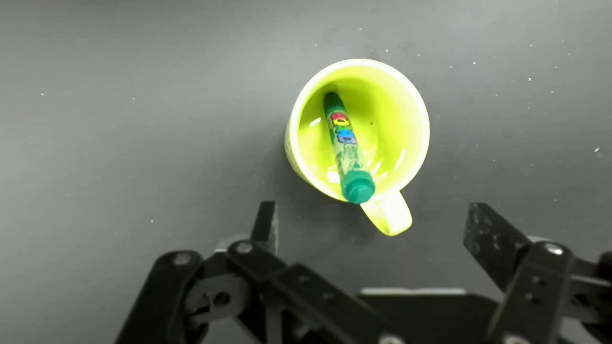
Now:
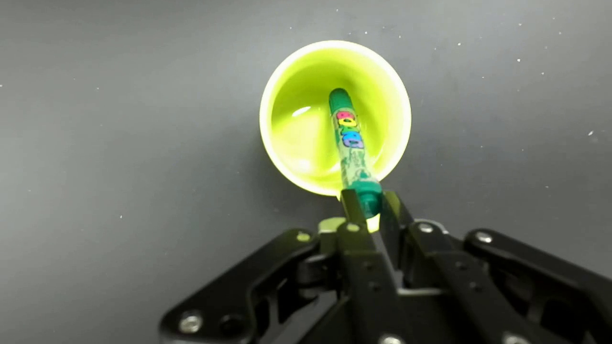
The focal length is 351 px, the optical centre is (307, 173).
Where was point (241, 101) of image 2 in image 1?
[268, 112]
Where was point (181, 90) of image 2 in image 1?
[211, 101]
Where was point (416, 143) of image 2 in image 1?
[433, 156]
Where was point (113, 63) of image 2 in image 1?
[148, 73]
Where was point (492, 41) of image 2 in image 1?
[504, 60]
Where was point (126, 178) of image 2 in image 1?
[157, 183]
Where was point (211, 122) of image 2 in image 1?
[239, 131]
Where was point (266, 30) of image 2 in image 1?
[293, 46]
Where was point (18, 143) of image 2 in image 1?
[56, 147]
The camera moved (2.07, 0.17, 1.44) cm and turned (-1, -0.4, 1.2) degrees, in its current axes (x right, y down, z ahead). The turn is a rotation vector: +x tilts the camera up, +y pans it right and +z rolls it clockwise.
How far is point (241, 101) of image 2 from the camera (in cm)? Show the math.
In image 1: (268, 112)
Lens distortion: small
Without the rotation = (268, 112) rotated by (1, 0.4, -1.2) degrees = (269, 107)
Shift in x = 269 - 241 = 28 px
Pixels from centre = 269 - 307 = -38 px
Depth = (focal length × move right - pixels from centre × move ahead) / shift = (351 × 2.07 - (-38) × 1.44) / 28 = (726.57 - (-54.72)) / 28 = 781.29 / 28 = 27.9 cm
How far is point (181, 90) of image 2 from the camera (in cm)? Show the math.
In image 1: (211, 101)
Lens distortion: small
Without the rotation = (211, 101) rotated by (1, 0.4, -1.2) degrees = (212, 97)
Shift in x = 212 - 181 = 31 px
Pixels from centre = 212 - 307 = -95 px
Depth = (focal length × move right - pixels from centre × move ahead) / shift = (351 × 2.07 - (-95) × 1.44) / 31 = (726.57 - (-136.8)) / 31 = 863.37 / 31 = 27.9 cm
